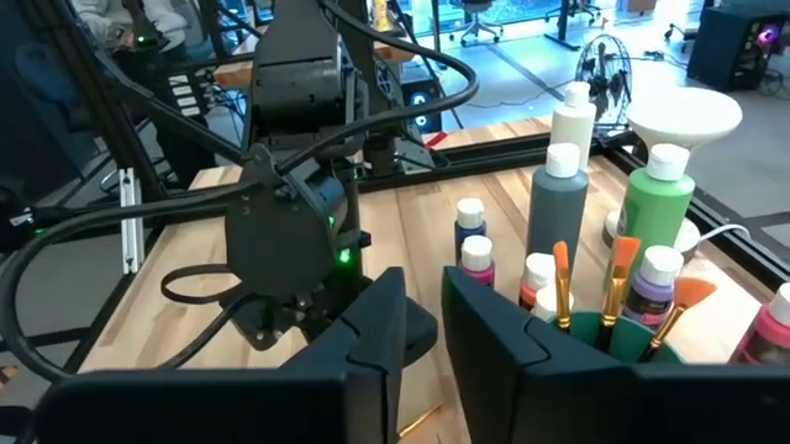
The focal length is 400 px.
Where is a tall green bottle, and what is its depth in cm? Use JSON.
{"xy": [659, 191], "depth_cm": 33.5}
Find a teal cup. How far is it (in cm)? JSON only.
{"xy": [632, 334], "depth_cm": 25.3}
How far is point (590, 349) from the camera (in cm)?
6.4
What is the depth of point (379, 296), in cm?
8.5
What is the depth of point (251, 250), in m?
0.22
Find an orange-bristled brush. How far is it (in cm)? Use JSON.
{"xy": [563, 312], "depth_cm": 26.3}
